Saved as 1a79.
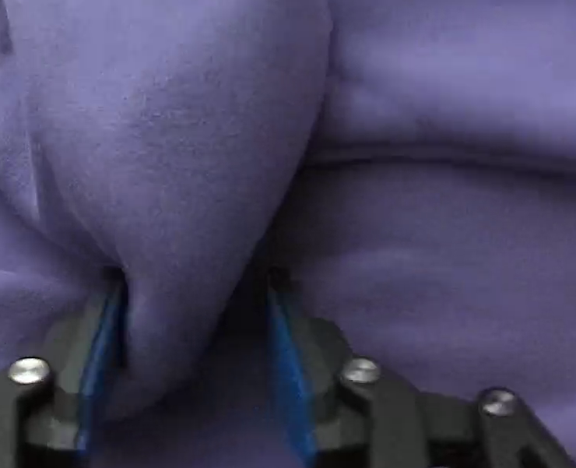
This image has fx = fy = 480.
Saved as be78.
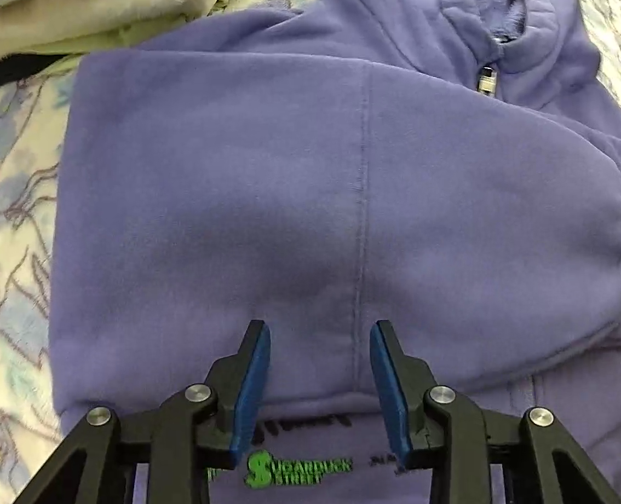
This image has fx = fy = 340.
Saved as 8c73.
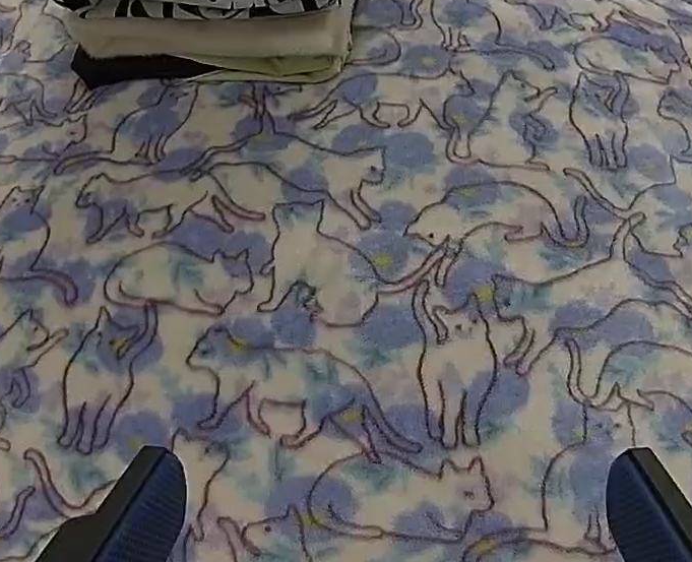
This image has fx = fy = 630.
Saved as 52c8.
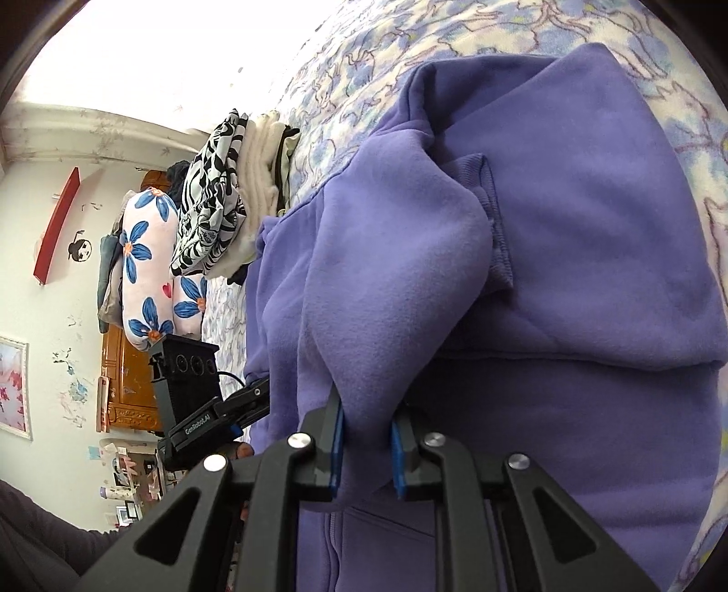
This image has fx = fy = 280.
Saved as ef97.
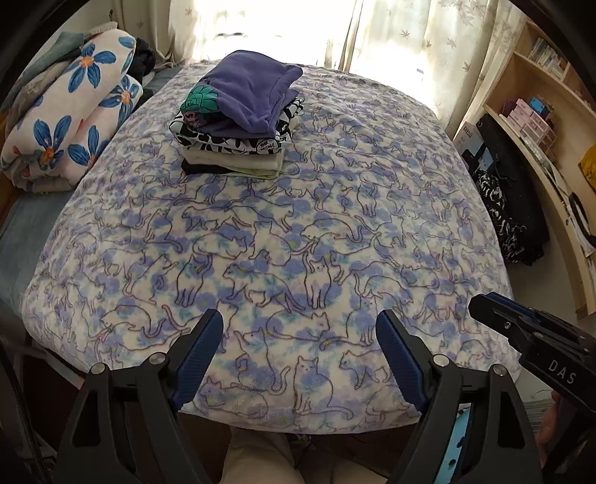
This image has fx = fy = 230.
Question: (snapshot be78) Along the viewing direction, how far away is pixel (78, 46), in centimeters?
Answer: 15.5

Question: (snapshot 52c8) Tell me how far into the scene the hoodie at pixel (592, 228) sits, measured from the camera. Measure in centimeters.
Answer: 9.5

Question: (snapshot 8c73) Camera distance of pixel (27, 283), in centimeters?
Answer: 45.4

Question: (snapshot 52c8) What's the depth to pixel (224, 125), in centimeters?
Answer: 33.3

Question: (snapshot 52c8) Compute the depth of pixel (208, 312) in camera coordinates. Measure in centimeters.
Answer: 84.4

